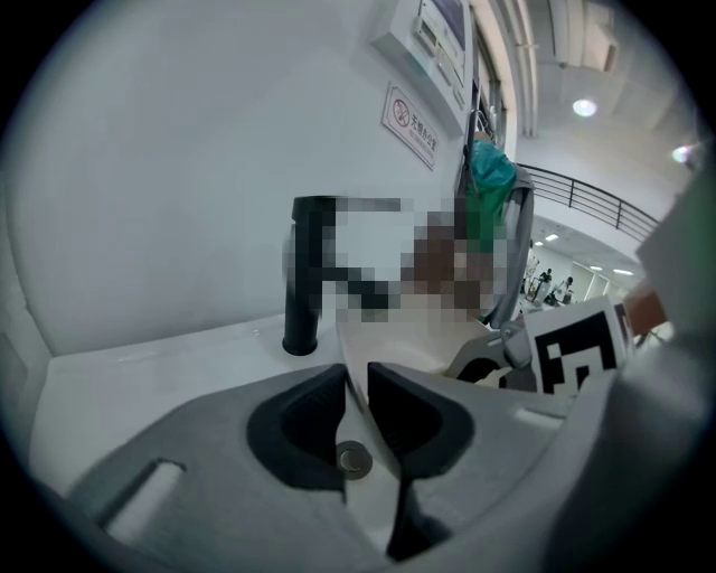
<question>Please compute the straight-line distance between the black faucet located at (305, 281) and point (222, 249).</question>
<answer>Approx. 12.5 centimeters</answer>
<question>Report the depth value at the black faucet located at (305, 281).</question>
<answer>Approx. 15.4 centimeters</answer>
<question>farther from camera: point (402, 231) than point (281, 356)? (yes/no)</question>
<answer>Yes</answer>
